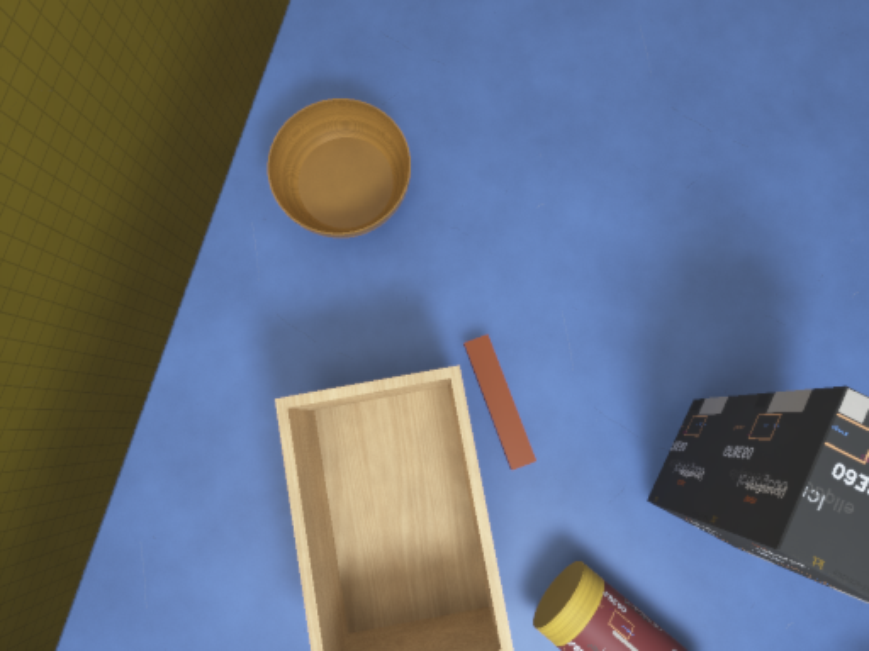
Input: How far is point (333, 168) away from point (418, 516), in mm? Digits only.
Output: 238
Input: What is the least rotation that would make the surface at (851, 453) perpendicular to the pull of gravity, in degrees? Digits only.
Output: 0
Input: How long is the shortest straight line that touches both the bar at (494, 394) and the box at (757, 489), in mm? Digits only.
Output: 75
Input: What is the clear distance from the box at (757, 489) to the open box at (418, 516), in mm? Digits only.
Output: 106
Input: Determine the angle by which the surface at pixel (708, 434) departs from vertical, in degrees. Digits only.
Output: 0
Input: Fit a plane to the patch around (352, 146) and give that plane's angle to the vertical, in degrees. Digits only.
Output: 88
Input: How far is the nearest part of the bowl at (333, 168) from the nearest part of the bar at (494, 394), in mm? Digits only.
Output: 93
